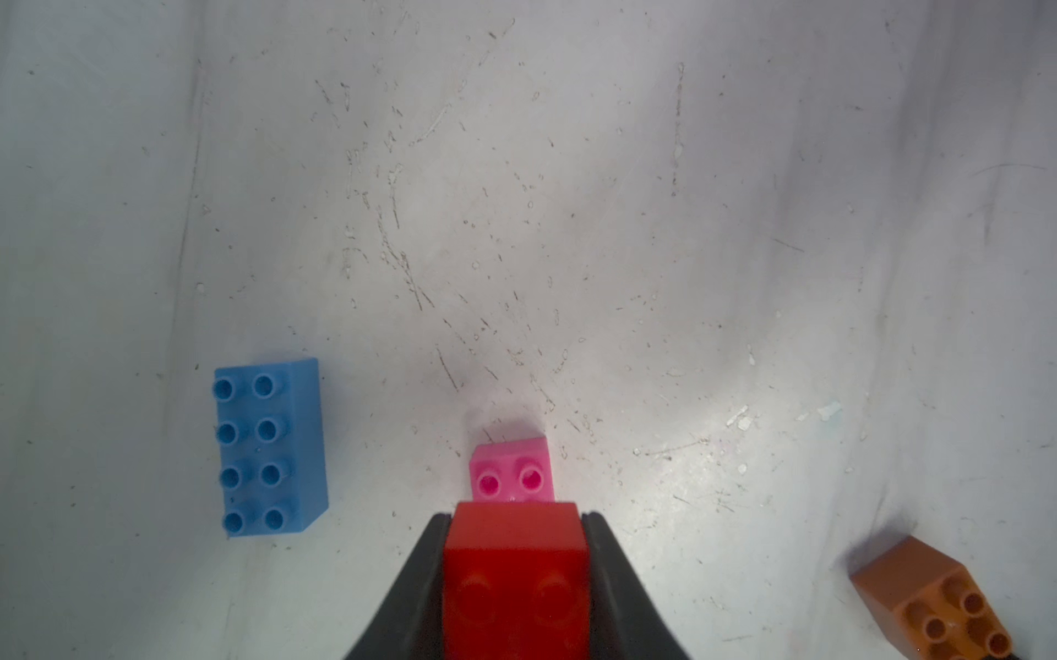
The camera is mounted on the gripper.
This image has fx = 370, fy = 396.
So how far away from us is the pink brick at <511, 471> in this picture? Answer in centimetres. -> 14.4 cm, roughly.
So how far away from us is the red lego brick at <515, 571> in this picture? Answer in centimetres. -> 8.0 cm, roughly.
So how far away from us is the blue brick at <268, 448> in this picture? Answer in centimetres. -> 14.6 cm, roughly.
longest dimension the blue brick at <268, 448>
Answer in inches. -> My estimate is 2.4 in.
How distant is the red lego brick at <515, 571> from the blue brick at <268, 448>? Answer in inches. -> Somewhere around 4.6 in.
